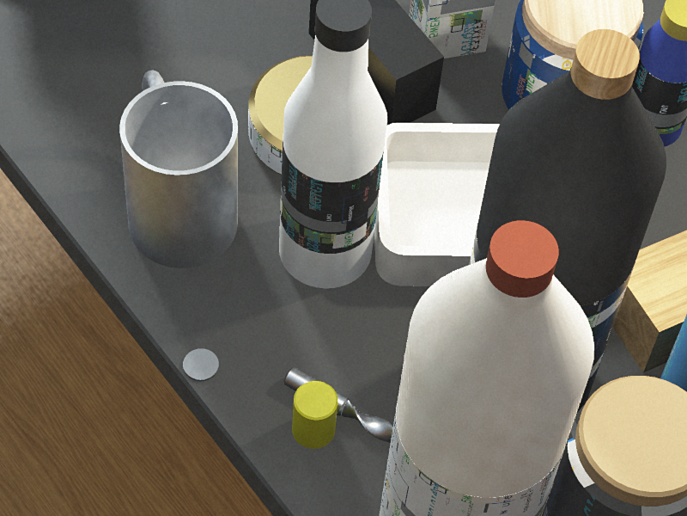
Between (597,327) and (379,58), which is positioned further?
(379,58)

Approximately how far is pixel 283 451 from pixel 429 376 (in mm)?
258

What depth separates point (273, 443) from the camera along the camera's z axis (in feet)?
3.449

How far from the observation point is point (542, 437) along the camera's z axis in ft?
2.705

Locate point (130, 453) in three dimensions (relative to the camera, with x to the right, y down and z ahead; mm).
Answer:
(-247, 227, 2036)

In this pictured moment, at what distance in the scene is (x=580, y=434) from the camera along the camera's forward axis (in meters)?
0.911

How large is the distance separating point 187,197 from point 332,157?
4.13 inches

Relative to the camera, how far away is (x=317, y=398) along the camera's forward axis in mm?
1025

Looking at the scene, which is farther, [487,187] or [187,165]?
[187,165]

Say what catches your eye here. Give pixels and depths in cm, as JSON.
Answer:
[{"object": "cylinder", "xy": [314, 414], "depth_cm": 101.9}, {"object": "bottle", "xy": [489, 384], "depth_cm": 79.4}]

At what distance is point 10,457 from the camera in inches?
79.77

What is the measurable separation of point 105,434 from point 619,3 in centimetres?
109.1

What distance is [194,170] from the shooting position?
1034mm

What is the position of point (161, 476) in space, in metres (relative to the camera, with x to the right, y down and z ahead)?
(-0.210, 0.252, 2.022)

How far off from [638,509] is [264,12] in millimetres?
494

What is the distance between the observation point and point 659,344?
3.496 ft

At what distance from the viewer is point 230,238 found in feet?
3.681

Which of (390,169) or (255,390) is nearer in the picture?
(255,390)
